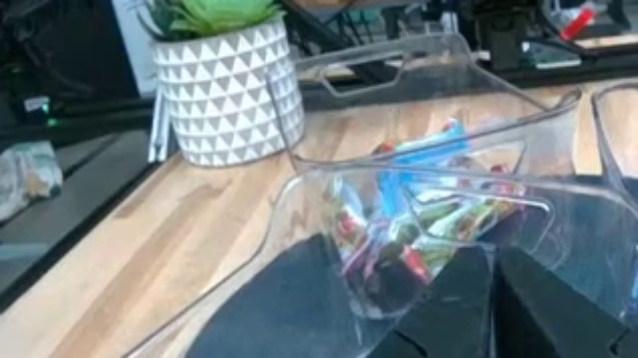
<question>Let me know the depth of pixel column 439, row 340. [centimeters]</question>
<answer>7.1 cm</answer>
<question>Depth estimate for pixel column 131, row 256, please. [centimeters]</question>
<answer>53.0 cm</answer>
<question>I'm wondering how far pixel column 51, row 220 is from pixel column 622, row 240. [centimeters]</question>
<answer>288.9 cm</answer>
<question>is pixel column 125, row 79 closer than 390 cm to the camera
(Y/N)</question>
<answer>Y</answer>
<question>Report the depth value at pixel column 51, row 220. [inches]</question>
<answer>113.2 in</answer>
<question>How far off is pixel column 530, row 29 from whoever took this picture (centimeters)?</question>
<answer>73.4 cm</answer>
